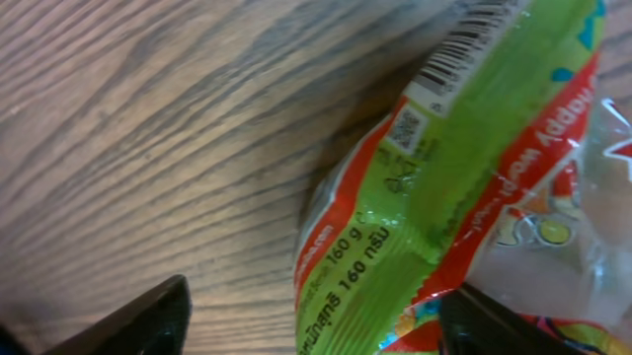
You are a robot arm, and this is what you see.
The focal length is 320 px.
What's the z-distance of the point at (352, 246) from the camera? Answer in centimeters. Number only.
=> 10
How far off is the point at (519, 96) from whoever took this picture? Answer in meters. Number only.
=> 0.09
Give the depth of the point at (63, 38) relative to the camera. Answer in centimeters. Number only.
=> 14
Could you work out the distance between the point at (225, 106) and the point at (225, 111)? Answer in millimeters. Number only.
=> 2
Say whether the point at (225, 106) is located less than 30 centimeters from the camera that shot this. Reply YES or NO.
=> YES
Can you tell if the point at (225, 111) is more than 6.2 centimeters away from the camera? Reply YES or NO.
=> YES
